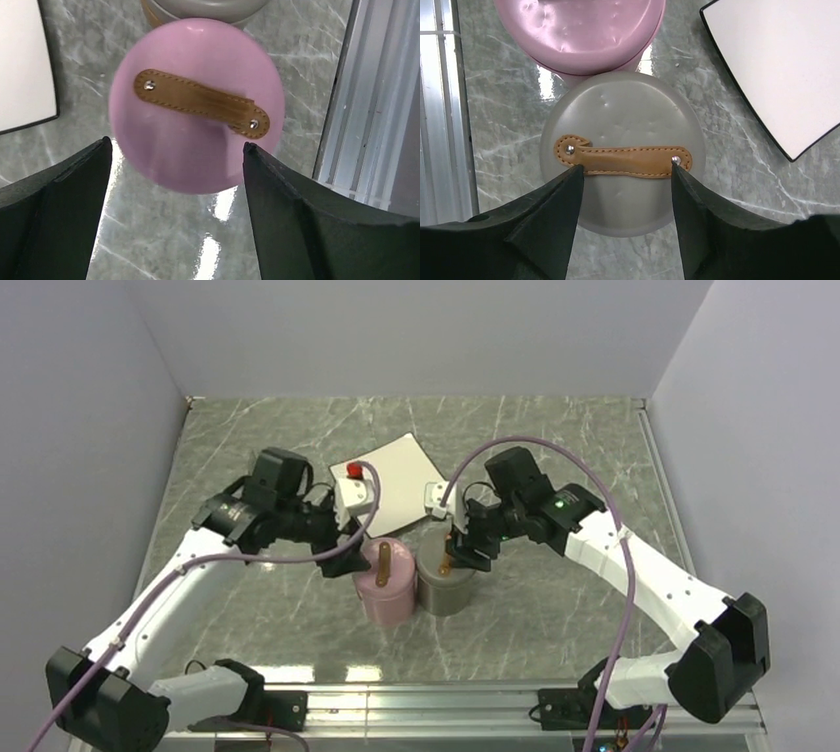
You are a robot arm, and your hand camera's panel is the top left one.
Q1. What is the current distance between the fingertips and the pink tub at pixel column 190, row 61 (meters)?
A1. 0.056 m.

